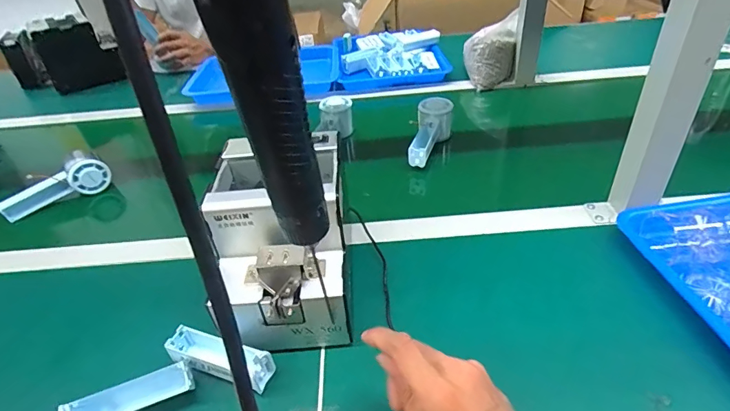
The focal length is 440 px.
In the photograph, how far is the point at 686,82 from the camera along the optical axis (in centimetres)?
43.2

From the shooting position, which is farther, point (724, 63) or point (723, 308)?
point (724, 63)

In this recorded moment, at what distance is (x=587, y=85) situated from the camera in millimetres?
889

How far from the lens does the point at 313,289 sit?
1.317ft

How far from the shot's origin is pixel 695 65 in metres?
0.422

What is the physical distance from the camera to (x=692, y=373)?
1.238 ft

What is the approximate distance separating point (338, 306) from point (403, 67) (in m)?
0.695

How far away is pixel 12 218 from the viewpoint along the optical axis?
64.8cm

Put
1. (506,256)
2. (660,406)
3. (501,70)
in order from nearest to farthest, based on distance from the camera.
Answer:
(660,406)
(506,256)
(501,70)

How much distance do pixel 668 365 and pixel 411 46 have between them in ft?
2.700

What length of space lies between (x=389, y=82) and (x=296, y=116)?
2.367ft

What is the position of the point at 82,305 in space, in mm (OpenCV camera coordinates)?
(-365, 129, 564)

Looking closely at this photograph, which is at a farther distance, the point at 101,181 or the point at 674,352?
the point at 101,181

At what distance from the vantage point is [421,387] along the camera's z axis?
0.288 m

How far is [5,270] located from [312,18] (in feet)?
6.194

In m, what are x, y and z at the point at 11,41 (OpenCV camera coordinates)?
(-0.826, -0.382, 1.019)

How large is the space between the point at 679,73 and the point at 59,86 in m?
1.173

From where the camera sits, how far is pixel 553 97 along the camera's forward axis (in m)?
0.910

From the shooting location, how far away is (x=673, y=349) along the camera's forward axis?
396 millimetres

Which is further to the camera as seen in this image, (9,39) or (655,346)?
(9,39)

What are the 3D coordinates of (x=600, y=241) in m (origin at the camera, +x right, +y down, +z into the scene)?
(0.275, 0.042, 0.509)

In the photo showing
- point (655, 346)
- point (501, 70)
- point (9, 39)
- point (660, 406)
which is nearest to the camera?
point (660, 406)

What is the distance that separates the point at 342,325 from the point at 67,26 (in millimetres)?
962
